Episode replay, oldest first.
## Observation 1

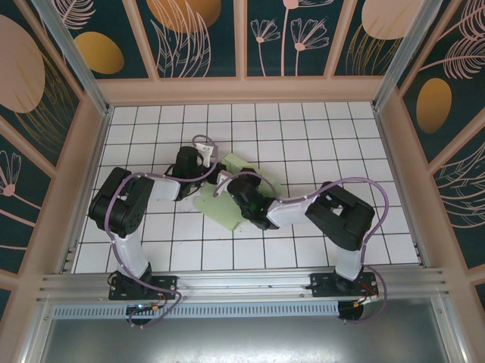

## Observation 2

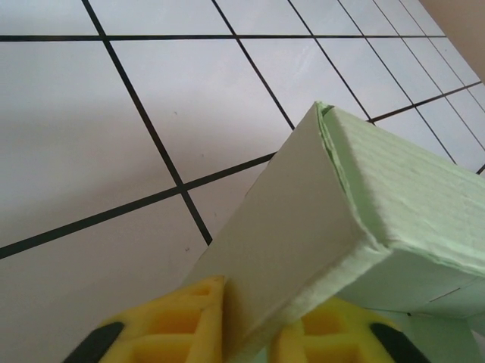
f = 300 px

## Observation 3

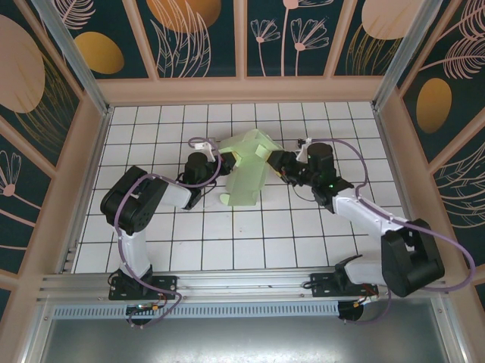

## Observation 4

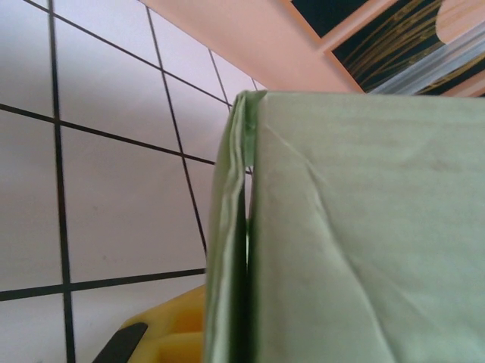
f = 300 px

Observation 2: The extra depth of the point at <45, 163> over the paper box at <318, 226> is 62 millimeters.
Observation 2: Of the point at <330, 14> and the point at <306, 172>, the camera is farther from the point at <330, 14>.
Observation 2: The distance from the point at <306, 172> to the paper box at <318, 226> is 18 millimeters.
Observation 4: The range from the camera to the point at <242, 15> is 417 millimeters.
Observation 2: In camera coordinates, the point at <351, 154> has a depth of 72 millimeters.
